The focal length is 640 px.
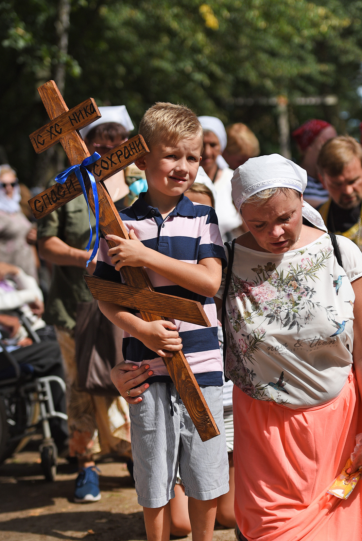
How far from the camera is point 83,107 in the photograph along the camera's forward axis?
2.43 metres

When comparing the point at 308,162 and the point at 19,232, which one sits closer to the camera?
the point at 308,162

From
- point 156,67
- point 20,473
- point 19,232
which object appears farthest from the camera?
point 156,67

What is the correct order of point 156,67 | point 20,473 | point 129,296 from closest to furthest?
point 129,296 < point 20,473 < point 156,67

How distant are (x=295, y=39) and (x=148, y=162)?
11054mm

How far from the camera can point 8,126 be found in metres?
15.0

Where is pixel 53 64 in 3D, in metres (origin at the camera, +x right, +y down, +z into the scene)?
(-2.01, -3.24, 10.22)

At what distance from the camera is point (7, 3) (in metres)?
7.87

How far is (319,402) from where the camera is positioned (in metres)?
2.63

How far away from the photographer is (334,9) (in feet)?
53.3

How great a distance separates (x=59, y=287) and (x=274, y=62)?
12.2 m

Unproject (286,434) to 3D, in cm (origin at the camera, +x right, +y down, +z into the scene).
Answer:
(44, 68, 263)

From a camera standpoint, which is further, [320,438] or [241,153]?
[241,153]

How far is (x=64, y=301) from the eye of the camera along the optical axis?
4.04 meters

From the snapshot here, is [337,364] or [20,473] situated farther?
[20,473]

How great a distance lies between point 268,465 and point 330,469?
26 centimetres

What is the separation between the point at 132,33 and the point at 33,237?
905 cm

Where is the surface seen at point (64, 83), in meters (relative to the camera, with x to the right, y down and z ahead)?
(-2.42, -3.89, 13.49)

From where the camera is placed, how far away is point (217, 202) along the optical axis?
4381 millimetres

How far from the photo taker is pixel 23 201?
9021 mm

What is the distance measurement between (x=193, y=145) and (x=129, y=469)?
2.55 m

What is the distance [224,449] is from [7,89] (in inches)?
538

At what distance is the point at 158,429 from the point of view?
96.5 inches
